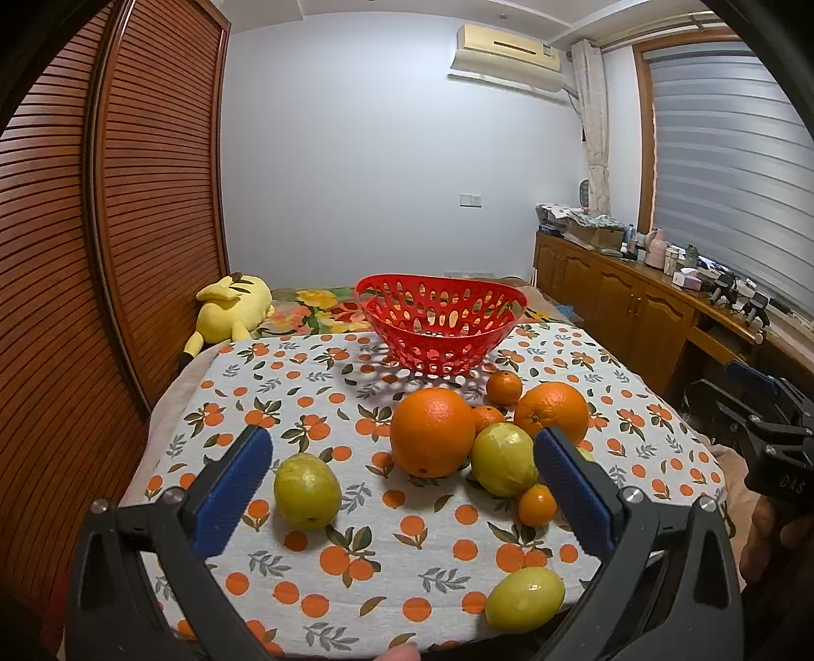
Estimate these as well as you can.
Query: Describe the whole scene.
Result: A gripper with blue pads reaches over a white cloth printed with oranges, where orange and yellow-green fruits lie near an empty red basket with holes. A yellow plush toy sits behind on the left, next to brown slatted doors. On the right, a long wooden cabinet holding assorted items runs below a window with a striped blind.
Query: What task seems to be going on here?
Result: Putting fruit into a basket
Query: Quick one: is the red basket at pixel 440,326 under 20in wide? Answer in JSON.
Result: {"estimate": true}
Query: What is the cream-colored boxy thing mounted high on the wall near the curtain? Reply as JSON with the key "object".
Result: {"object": "air conditioner"}
Query: I'd like the distance from the camera to the small mandarin at pixel 504,387. (in inches) Answer in JSON.
Result: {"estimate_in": 14.1}
